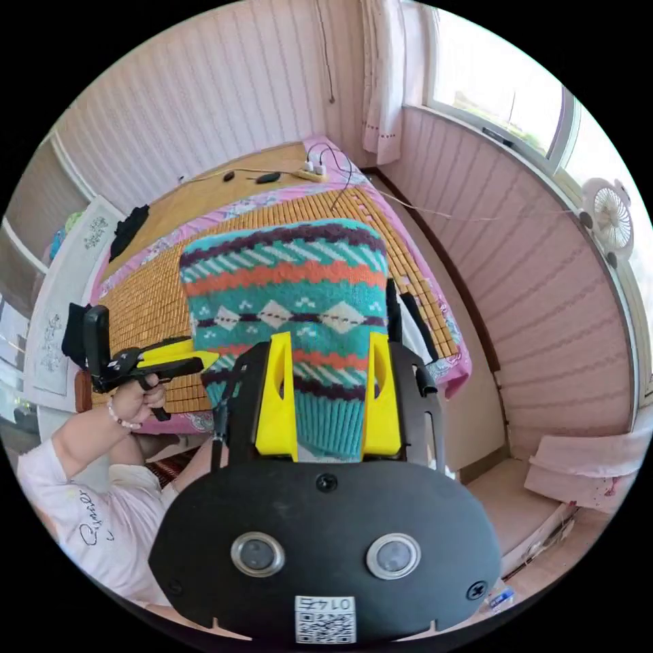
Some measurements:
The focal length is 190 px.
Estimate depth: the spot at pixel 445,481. 4.0 cm
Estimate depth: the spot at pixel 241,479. 4.3 cm
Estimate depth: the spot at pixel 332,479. 4.5 cm
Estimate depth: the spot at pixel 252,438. 6.1 cm
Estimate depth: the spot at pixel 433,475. 4.3 cm
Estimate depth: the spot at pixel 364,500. 3.9 cm
